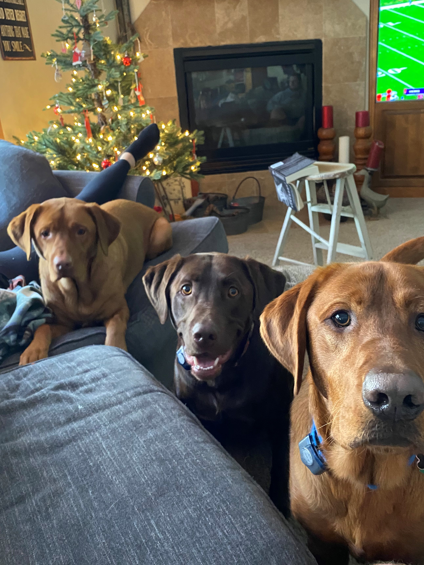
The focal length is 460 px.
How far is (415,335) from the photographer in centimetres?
81

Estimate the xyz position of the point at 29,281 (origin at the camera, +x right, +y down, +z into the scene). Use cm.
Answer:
(-84, -1, 212)

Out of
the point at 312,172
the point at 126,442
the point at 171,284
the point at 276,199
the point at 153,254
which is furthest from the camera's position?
the point at 276,199

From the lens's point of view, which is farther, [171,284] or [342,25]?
[342,25]

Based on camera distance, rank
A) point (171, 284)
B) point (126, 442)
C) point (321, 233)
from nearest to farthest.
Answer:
point (126, 442) → point (171, 284) → point (321, 233)

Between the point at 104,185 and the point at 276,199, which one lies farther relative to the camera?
the point at 276,199

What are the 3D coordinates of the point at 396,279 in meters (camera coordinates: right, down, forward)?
(0.35, -0.01, 0.86)

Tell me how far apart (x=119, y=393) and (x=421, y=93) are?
15.8 feet

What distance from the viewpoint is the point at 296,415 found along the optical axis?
3.84 ft

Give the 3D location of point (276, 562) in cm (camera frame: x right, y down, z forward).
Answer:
(10, 43, 70)

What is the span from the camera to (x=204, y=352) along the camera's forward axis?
4.21ft

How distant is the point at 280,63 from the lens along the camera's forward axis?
15.4ft

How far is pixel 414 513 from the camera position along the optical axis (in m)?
0.93

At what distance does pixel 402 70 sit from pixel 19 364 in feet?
15.6

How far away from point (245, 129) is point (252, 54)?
754mm

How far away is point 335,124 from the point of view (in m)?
4.95

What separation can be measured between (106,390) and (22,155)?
1.52 meters

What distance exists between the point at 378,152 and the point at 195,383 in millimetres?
3932

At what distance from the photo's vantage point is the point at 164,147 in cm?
354

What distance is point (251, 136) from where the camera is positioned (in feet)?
16.5

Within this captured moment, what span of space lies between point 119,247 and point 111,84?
1.96m

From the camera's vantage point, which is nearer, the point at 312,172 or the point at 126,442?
the point at 126,442

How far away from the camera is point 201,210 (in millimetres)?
4537
